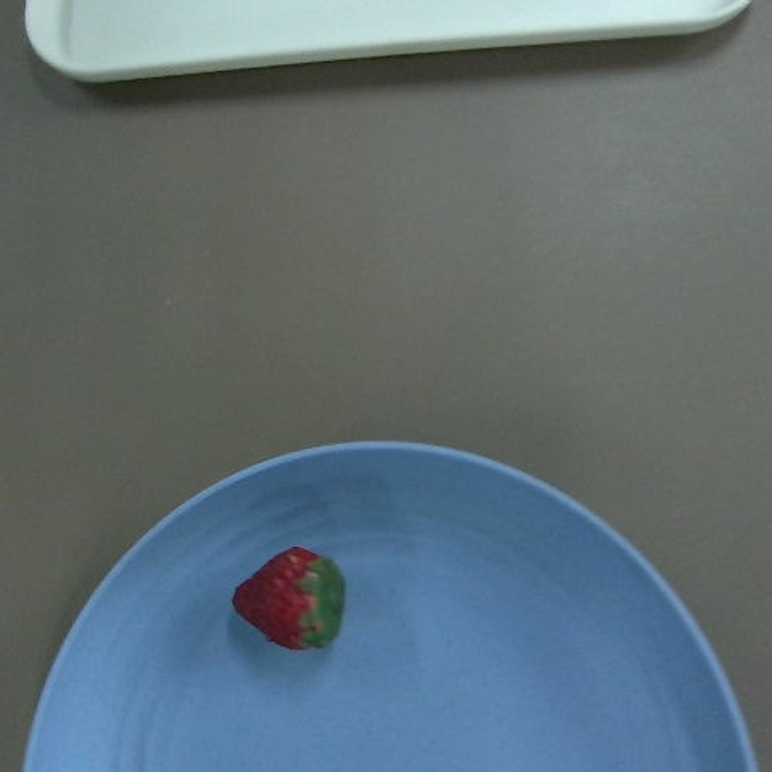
will need to grip the strawberry near (291, 599), how wide is it
I need it in millimeters. Number only. Answer: 33
How distant is the blue plate near (512, 639) from the strawberry near (291, 599)? I need it in millimeters. Number only. Answer: 75
distance camera the blue plate near (512, 639)
I need it in millimeters. Number only. Answer: 250
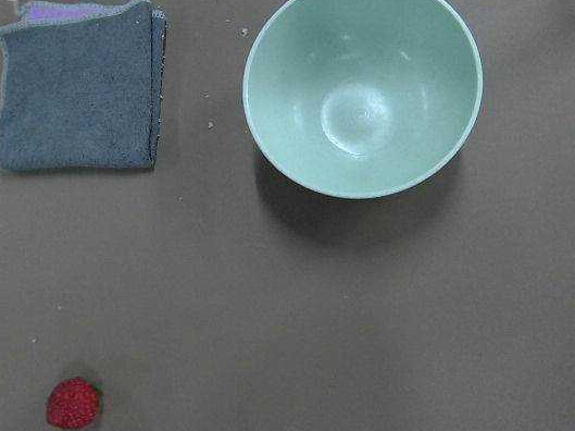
distance camera the strawberry near (73, 402)
I need it in millimeters. Number only. Answer: 313
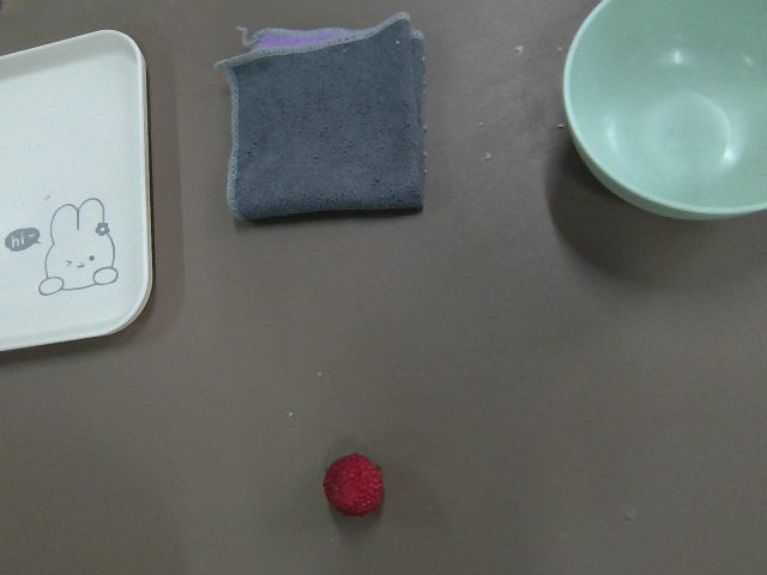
distance camera the strawberry near (352, 484)
I need it in millimeters. Number only. Answer: 284
